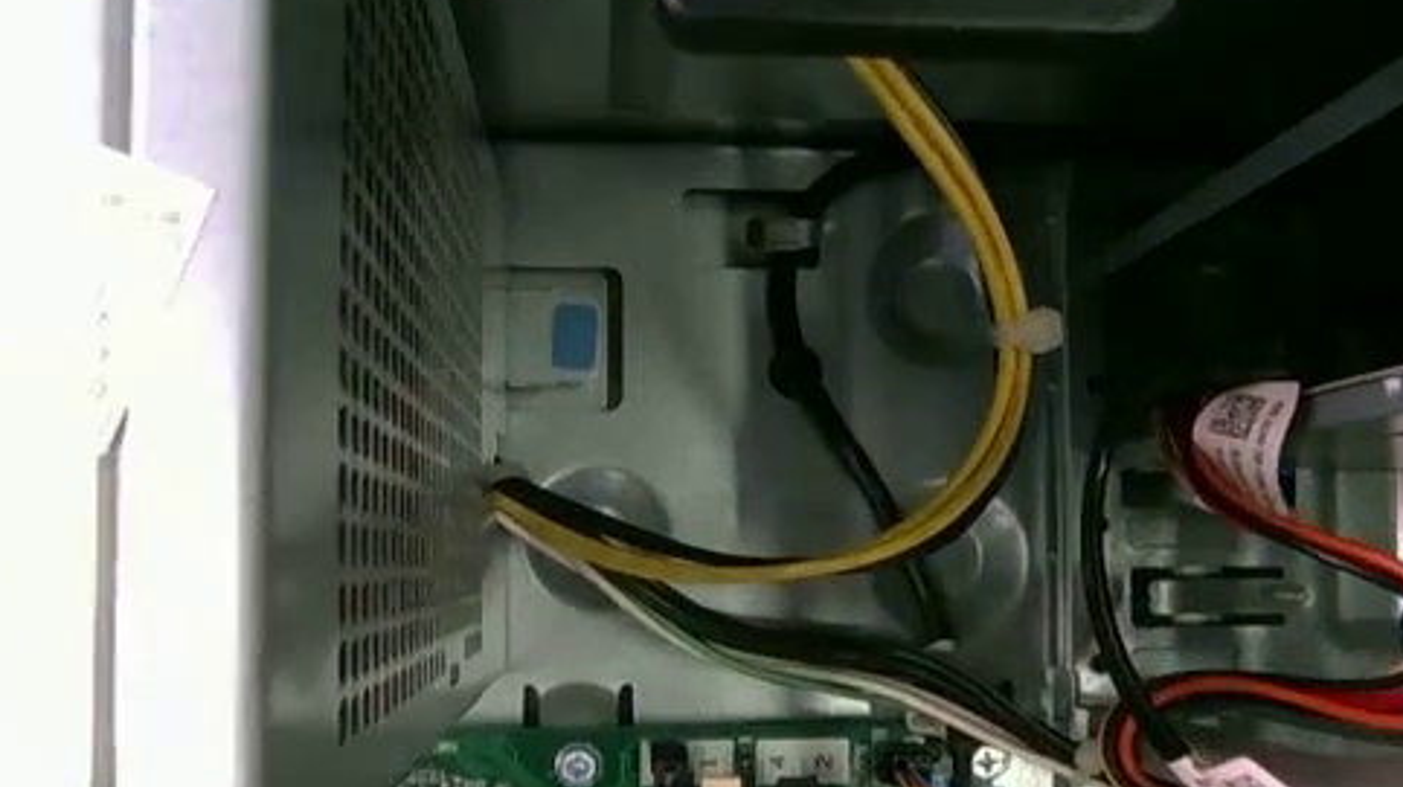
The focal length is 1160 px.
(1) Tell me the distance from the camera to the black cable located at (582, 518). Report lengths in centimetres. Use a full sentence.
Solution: The black cable located at (582, 518) is at a depth of 18.5 cm.
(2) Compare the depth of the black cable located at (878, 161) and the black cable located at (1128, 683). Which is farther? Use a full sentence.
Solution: Checking the black cable located at (878, 161) against the black cable located at (1128, 683), the farther from the camera turns out to be the black cable located at (878, 161).
